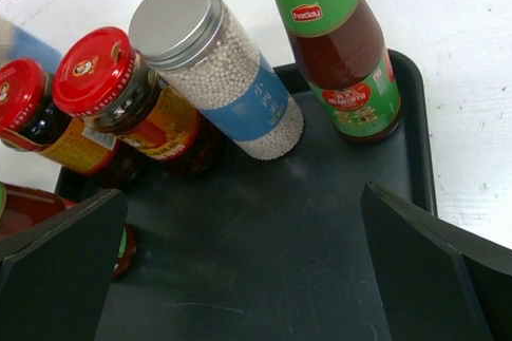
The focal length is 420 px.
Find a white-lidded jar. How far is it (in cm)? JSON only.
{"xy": [185, 31], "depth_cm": 22.0}
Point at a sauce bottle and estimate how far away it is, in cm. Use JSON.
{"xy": [335, 34], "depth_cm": 21.0}
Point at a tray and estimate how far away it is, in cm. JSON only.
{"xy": [248, 292], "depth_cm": 30.3}
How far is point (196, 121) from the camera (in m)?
0.330
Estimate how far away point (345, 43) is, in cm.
21.6
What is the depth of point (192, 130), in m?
0.327
